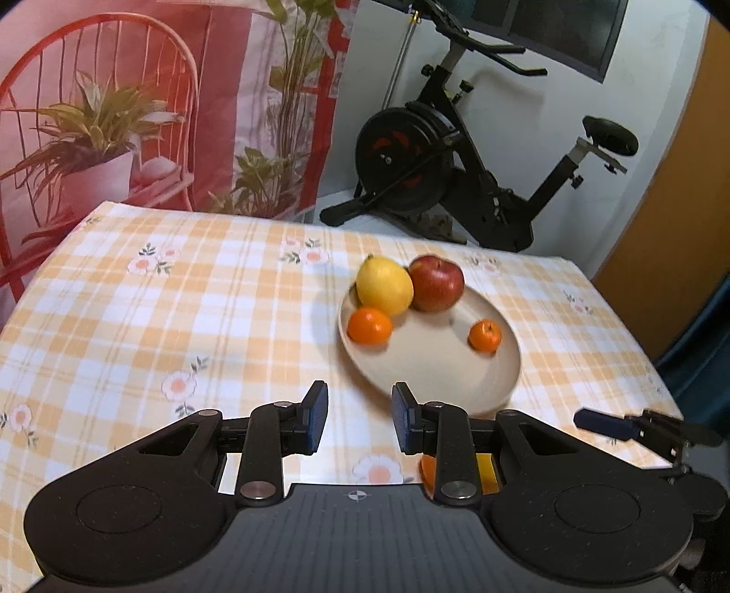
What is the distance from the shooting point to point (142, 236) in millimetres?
376

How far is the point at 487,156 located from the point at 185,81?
126.7 cm

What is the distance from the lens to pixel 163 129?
1.549ft

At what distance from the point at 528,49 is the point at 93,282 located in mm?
1672

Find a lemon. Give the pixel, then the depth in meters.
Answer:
[384, 287], 0.326 meters

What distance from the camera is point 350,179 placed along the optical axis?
163.2 cm

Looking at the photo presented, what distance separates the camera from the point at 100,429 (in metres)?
0.200

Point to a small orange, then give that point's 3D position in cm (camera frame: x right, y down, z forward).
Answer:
(369, 325), at (1.1, 1.5, 30.8)

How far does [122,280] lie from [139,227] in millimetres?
114

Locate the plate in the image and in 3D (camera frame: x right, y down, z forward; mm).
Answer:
(456,378), at (97, 68, 319)

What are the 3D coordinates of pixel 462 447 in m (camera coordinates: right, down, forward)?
(0.026, 0.035, 0.077)

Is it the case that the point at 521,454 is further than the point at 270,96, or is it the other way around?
the point at 270,96

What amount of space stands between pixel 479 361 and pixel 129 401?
335 millimetres

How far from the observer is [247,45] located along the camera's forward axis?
0.503 m

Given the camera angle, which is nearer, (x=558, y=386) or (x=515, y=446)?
(x=515, y=446)

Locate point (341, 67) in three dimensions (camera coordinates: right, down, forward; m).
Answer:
(-0.045, -0.682, 0.789)

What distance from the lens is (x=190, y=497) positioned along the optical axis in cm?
5.3

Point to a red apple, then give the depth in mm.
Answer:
[435,283], 342 mm

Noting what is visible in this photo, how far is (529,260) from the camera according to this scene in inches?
21.92

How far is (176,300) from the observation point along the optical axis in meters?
0.316

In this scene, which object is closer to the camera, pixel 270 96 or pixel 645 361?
pixel 645 361
